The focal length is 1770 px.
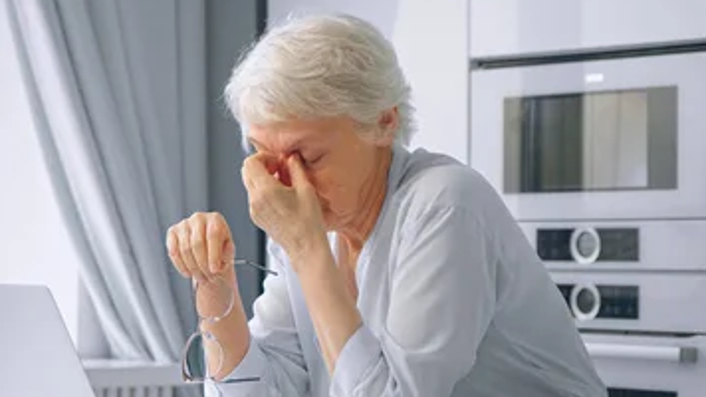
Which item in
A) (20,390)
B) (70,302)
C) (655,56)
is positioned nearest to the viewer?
(20,390)

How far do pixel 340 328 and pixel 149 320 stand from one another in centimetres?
189

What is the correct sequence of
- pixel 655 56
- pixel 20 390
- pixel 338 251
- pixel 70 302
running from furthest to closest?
pixel 70 302 > pixel 655 56 > pixel 338 251 > pixel 20 390

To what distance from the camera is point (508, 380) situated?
245 centimetres

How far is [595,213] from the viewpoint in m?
3.51

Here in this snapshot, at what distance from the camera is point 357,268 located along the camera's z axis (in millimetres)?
2525

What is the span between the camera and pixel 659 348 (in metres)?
3.38

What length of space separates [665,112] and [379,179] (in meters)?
1.04

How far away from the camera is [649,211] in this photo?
3.41 m

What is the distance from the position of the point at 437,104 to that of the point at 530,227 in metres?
0.38

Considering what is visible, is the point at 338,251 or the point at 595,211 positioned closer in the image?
the point at 338,251

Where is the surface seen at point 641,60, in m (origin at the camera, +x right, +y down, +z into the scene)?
(0.56, -0.27, 3.43)

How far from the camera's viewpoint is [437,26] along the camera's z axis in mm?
3821

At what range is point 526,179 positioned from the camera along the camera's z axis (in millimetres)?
3640

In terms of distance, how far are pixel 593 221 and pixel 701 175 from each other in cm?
26

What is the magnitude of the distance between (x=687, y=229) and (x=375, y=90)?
1.09 meters

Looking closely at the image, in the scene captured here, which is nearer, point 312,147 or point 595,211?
point 312,147

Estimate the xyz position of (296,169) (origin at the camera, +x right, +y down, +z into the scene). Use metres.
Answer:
(-0.08, -0.04, 2.48)

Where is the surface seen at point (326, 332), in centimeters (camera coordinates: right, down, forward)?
(-3, 17, 228)

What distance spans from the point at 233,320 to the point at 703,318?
121 centimetres

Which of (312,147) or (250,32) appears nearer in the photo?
(312,147)

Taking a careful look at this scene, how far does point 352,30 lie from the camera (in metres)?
2.47

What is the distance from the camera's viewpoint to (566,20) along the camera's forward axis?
11.6 ft
